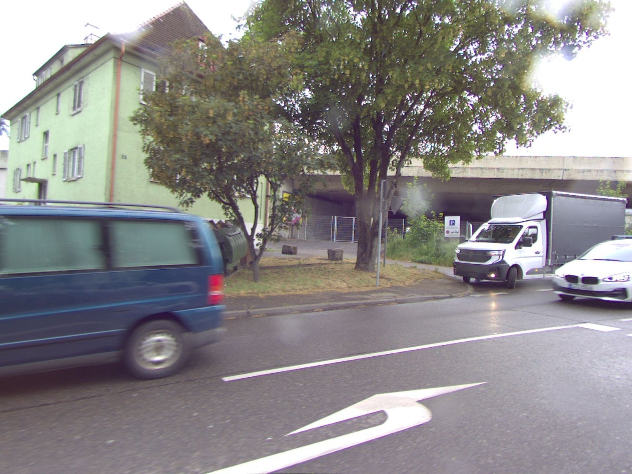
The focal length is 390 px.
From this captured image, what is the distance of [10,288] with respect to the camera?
3.51 metres

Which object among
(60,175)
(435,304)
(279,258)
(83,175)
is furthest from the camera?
(60,175)

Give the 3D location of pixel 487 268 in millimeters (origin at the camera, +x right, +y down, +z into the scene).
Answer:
(5626, 989, 13104)

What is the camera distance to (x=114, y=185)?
48.0 ft

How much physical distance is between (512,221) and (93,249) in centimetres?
1371

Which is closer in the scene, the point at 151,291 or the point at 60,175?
the point at 151,291

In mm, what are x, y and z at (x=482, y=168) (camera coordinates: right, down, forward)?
(13431, -5346, 32115)

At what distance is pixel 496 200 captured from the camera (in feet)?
49.7

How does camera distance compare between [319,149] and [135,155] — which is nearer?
[319,149]

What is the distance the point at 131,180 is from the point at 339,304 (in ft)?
34.8

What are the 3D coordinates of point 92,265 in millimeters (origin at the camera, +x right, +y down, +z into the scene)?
(-2294, 284, 3886)

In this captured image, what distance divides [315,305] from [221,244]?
14.3ft

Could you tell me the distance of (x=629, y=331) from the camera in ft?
21.4

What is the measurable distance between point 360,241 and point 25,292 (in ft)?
36.7

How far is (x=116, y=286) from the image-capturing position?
13.0 ft

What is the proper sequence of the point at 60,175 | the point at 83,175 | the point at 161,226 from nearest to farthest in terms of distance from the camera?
the point at 161,226
the point at 83,175
the point at 60,175

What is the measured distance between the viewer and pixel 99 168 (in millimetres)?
14519

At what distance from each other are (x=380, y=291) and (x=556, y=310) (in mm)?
3851

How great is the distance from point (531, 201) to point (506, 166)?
19.9 meters

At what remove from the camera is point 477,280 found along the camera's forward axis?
548 inches

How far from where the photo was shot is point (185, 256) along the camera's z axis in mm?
4411

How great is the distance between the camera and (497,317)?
24.9 ft

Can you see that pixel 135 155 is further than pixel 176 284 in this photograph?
Yes
